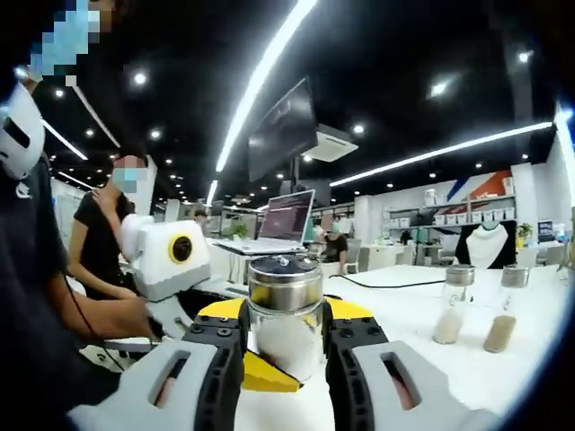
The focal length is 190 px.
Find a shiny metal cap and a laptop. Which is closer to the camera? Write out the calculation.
Shiny metal cap: at (284, 282), depth ≈ 9.0 cm
Laptop: at (282, 231), depth ≈ 84.7 cm
Depths: 9.0 < 84.7
Closer to the camera: shiny metal cap
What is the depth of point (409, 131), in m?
2.759
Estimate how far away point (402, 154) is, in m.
3.602
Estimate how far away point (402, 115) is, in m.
2.398
